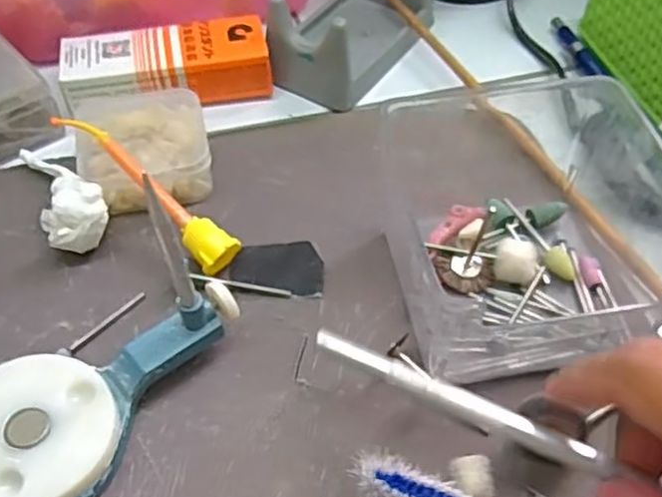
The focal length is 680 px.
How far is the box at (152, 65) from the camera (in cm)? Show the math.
Edges: (57, 80), (269, 54)
True span ≈ 10.6 cm
Span in pixels = √((269 − 57)² + (80 − 54)²) = 214 px
Distance from the camera = focal length × true span / span in pixels = 680 × 10.6 / 214 = 33.7 cm
